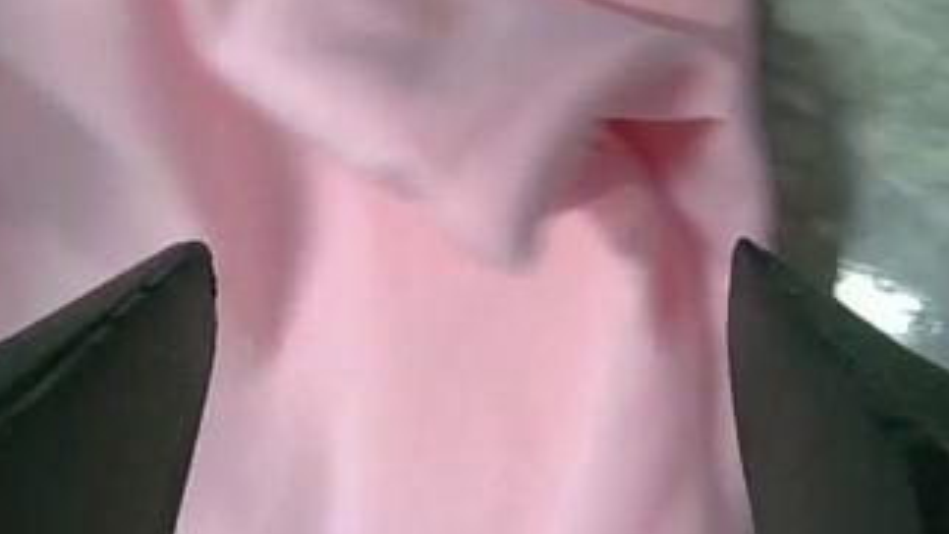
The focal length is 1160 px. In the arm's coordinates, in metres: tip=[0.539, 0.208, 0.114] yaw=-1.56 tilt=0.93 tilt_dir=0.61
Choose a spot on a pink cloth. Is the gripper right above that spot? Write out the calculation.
Pink cloth: at (455, 134)
Spot straight below the gripper: (729, 182)
Error right in the picture ≈ -0.029 m
Error up in the picture ≈ 0.011 m
Picture right, in the arm's axes = (cos(yaw), sin(yaw)) = (cos(-1.56), sin(-1.56)) = (0.011, -1.000)
Picture up, in the arm's axes = (-sin(yaw), cos(yaw)) = (1.000, 0.011)
Move = error right × picture right + error up × picture up = -0.029 × (0.011, -1.000) + 0.011 × (1.000, 0.011) = (0.011, 0.029) m
Target = tip + move = (0.539, 0.208) + (0.011, 0.029) = (0.550, 0.237) m
Length of the move = √(0.011² + 0.029²) = 0.031 m
Lined up (within 0.02 m)? 0.031 ≥ 0.02, so no
